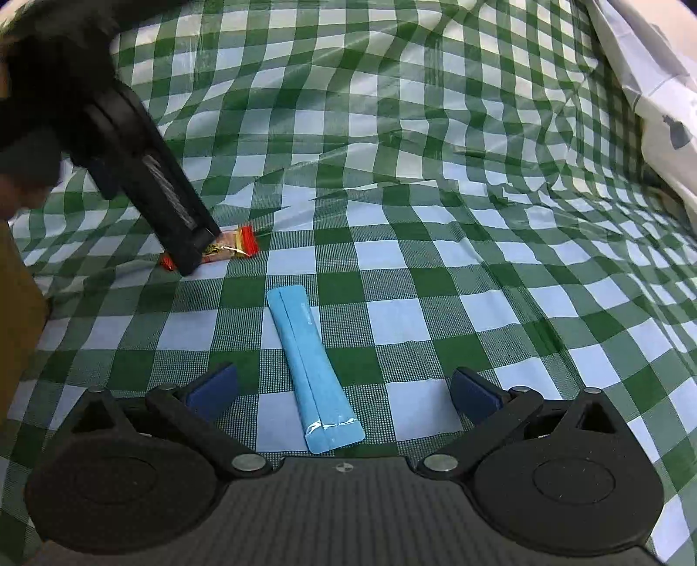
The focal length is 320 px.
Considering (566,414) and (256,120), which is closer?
(566,414)

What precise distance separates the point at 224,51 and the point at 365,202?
255 mm

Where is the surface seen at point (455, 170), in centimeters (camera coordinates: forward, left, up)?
(34.2, -12.6, 13.8)

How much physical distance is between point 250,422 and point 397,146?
1.000ft

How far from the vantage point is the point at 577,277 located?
20.5cm

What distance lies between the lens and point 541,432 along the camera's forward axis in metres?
0.077

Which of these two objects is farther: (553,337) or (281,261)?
(281,261)

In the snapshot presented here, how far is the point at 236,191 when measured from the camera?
282mm

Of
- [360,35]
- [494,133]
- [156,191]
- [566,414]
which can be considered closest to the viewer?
[566,414]

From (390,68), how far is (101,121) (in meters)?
0.332

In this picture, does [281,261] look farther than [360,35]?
No

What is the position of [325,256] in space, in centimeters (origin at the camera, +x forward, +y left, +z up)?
(21.6, 1.3, 2.3)

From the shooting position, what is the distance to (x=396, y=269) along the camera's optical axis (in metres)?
0.207

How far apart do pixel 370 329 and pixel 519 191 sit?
275 millimetres

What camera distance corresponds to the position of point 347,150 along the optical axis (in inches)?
12.14

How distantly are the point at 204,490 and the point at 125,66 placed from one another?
458 mm

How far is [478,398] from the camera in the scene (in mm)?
104

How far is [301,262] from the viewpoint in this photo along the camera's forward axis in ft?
0.687

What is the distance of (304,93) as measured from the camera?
29.9cm

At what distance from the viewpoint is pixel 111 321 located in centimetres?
16.5

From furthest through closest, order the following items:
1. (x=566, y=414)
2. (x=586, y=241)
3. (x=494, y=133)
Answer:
(x=494, y=133) > (x=586, y=241) > (x=566, y=414)

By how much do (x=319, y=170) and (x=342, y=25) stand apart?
0.190 meters

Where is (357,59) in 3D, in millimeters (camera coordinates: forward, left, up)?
(296, -14, 257)
